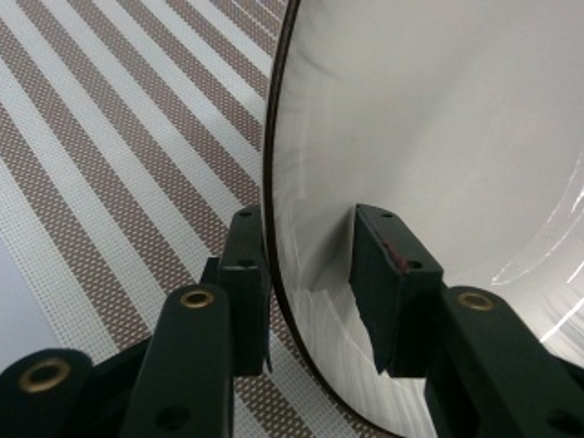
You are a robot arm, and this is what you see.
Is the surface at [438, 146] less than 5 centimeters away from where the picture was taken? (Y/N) N
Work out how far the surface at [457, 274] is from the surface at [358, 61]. roughly 9.4 centimeters
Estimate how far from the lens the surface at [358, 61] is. I'd say 8.4 centimeters.
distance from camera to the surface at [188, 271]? Roughly 14.8 centimeters.
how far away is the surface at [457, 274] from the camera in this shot It's about 14.6 centimeters away.
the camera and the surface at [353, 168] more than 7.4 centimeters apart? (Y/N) Y
